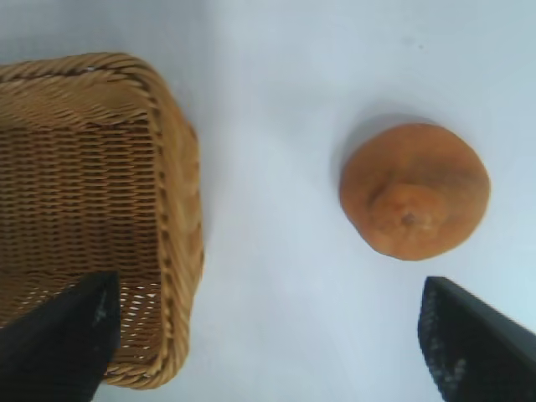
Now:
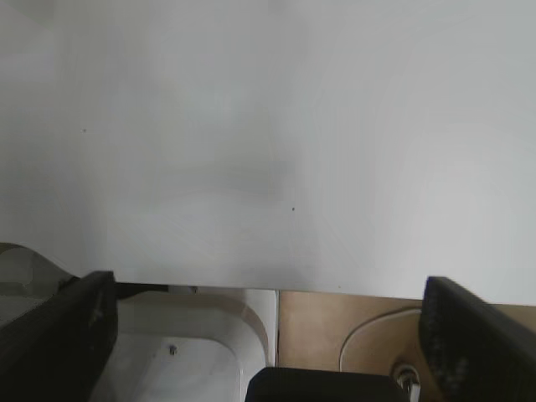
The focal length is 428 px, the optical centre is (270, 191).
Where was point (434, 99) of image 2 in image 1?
out of view
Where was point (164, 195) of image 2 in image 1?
out of view
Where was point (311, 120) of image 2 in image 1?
out of view
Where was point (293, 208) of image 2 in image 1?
out of view
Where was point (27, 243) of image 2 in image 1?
out of view
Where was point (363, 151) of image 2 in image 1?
out of view
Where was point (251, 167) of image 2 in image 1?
out of view
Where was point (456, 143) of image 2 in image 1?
out of view
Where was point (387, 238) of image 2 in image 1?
out of view
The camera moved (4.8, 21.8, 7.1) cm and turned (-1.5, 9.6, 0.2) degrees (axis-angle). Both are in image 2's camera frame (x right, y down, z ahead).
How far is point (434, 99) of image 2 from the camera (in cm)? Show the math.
Same point in image 1: out of view, so can't triangulate
Estimated depth ≈ 26.4 cm
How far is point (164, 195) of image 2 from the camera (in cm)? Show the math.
Same point in image 1: out of view, so can't triangulate
Estimated depth ≈ 28.4 cm
